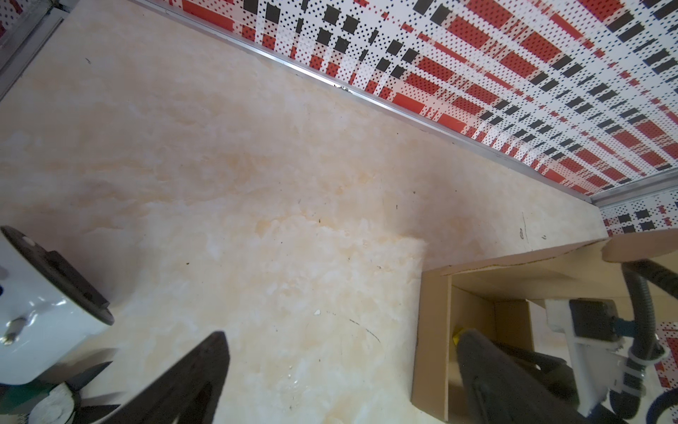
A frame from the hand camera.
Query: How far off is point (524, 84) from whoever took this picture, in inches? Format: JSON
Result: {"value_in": 17.1}
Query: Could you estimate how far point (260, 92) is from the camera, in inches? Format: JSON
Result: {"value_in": 13.2}
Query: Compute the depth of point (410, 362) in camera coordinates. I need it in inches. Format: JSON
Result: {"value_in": 11.8}
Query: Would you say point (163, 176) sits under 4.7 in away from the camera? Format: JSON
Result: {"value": false}
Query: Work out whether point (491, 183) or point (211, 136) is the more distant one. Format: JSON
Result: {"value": "point (491, 183)"}
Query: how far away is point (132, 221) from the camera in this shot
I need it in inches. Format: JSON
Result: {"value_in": 9.1}
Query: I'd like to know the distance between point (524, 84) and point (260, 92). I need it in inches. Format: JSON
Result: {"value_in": 18.1}
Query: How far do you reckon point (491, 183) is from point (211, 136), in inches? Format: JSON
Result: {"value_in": 20.0}
